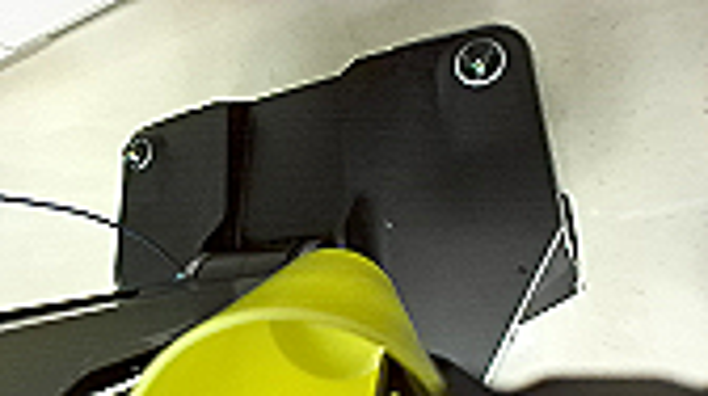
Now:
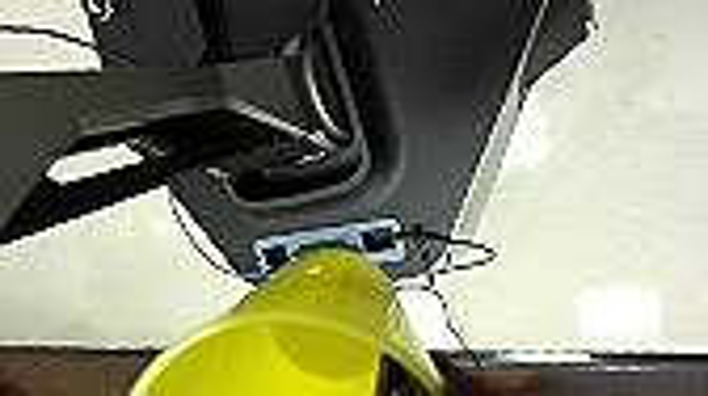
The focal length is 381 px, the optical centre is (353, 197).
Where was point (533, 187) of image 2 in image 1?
out of view
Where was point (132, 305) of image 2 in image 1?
out of view
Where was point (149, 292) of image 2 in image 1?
out of view
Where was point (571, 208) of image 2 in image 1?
out of view
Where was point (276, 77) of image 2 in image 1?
hidden
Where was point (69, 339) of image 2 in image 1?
out of view
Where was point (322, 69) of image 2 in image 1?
hidden
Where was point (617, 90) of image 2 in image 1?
[602, 331]
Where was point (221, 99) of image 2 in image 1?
hidden
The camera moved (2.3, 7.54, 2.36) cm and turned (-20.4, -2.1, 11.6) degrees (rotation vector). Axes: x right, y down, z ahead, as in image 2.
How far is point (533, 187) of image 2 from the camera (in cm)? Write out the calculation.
Same point in image 1: out of view, so can't triangulate
Estimated depth ≈ 67.1 cm
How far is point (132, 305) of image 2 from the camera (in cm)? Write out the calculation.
Same point in image 1: out of view, so can't triangulate
Estimated depth ≈ 134.2 cm
